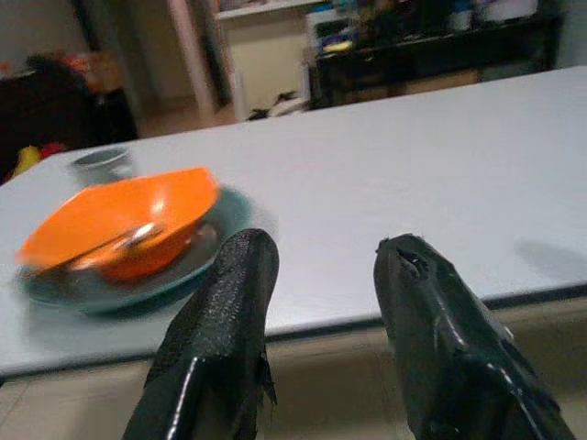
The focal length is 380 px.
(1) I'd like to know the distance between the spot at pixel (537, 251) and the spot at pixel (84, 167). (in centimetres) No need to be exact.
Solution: About 50 centimetres apart.
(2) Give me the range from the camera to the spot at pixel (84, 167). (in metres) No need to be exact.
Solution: It's roughly 0.47 metres from the lens.
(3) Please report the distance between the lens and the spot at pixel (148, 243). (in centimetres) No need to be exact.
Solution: Roughly 31 centimetres from the viewpoint.
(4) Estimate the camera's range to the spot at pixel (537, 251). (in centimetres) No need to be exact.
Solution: 30 centimetres or so.
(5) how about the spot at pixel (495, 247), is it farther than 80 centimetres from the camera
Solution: Nope
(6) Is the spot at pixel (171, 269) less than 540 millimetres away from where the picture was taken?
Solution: Yep
